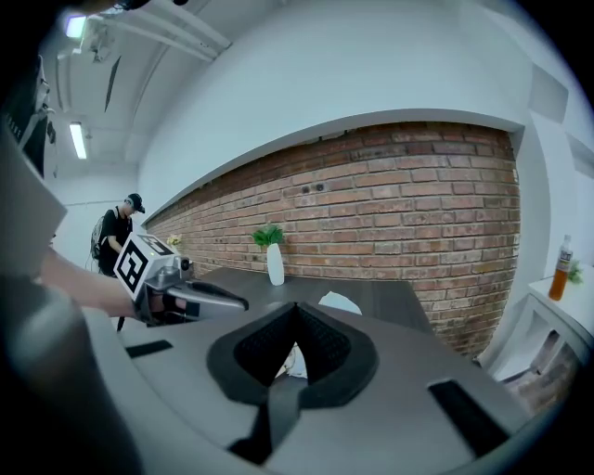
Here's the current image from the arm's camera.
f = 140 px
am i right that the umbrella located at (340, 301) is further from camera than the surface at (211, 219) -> no
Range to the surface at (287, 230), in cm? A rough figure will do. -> 76 cm
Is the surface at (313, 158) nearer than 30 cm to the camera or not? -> no
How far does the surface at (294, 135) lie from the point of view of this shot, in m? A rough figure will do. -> 0.54 m
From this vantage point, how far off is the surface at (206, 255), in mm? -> 1165 mm
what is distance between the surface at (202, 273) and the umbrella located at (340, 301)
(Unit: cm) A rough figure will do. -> 143 cm
